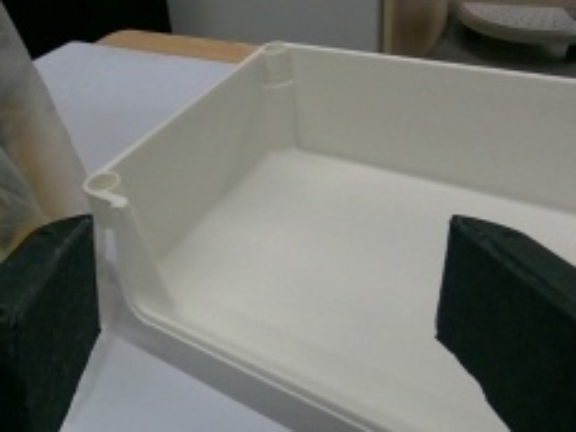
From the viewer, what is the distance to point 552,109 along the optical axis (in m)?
0.322

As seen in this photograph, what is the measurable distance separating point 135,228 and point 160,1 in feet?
4.682

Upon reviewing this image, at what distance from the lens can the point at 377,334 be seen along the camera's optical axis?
28.3 cm

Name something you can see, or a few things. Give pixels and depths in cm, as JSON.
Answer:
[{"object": "white tray", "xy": [496, 140], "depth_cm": 34.5}, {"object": "table", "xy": [117, 102], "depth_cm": 51.5}]

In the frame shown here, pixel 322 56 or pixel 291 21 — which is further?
pixel 291 21

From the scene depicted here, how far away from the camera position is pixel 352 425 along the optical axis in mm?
240

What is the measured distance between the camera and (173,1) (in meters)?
1.736

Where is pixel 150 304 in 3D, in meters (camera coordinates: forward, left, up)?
(0.280, 0.072, -0.046)

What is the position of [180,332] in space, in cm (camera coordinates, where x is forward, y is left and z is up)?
(26.3, 5.3, -5.7)

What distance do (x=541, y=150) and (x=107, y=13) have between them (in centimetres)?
147.7

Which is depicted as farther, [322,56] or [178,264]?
[322,56]

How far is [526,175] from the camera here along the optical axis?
34.6cm

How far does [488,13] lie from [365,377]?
6.025 feet

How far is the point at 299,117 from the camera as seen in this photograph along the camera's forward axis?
0.403 m

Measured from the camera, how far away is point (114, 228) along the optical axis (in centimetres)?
26.0

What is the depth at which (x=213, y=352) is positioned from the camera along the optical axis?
255 mm

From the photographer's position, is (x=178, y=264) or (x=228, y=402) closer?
(x=228, y=402)

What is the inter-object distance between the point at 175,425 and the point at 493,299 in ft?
0.654
